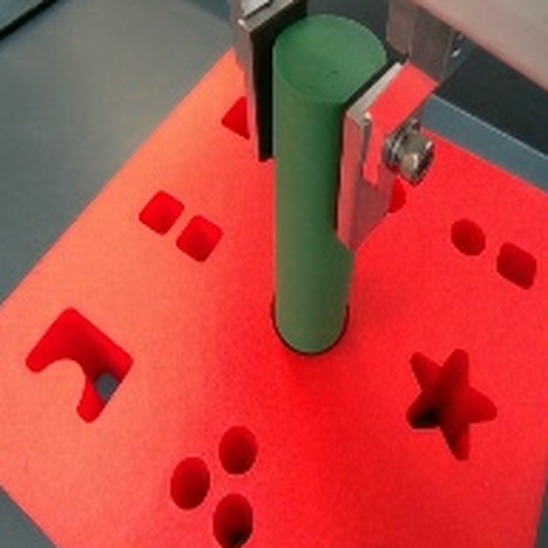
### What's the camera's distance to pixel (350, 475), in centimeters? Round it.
Somewhere near 17cm.

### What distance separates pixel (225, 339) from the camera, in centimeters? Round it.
20cm.

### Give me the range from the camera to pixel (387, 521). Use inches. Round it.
6in from the camera.

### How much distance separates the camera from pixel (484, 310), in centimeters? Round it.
20cm, roughly.

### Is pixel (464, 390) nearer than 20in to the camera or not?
yes

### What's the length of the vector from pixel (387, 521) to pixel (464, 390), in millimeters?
Just about 59mm.

